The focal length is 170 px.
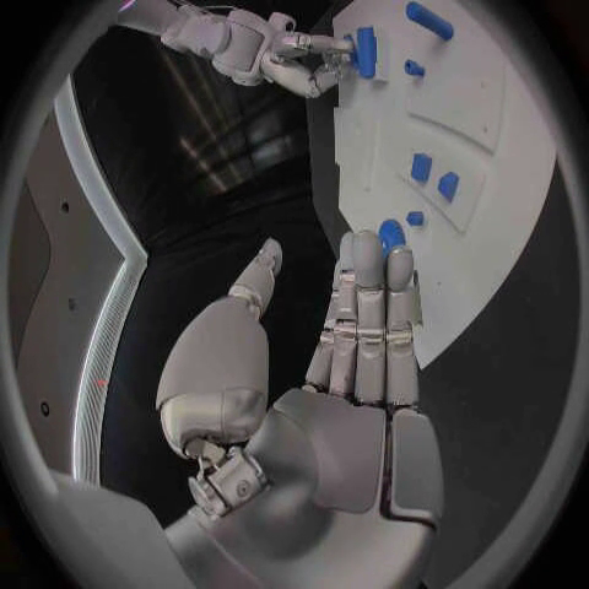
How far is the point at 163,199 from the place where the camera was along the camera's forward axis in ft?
3.33

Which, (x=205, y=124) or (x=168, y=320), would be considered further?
(x=168, y=320)

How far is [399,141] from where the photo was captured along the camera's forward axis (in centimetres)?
14.8

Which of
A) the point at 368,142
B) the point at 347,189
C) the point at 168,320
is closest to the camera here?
the point at 368,142

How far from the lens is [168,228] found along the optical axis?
120.6cm

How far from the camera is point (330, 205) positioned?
1.512 feet

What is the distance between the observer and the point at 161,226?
3.860ft

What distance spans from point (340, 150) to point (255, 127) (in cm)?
79.6

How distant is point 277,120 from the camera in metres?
0.75

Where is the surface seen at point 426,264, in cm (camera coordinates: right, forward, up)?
(16.3, 16.5, 3.0)

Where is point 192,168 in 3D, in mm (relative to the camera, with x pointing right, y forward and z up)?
(-715, 904, 707)

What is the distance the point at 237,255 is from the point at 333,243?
2.211ft

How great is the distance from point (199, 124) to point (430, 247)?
3.941 ft

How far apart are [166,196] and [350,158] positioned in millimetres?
1408

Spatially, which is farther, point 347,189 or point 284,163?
point 284,163

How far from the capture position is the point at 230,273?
0.95m

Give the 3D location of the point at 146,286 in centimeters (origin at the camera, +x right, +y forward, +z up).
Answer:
(-133.3, 115.4, 6.2)

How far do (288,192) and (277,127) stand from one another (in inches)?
14.56

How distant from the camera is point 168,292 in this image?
1.03 m

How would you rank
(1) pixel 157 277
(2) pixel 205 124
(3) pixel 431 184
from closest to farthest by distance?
(3) pixel 431 184
(2) pixel 205 124
(1) pixel 157 277

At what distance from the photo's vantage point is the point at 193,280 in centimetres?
100.5

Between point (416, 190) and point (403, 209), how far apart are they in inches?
1.32
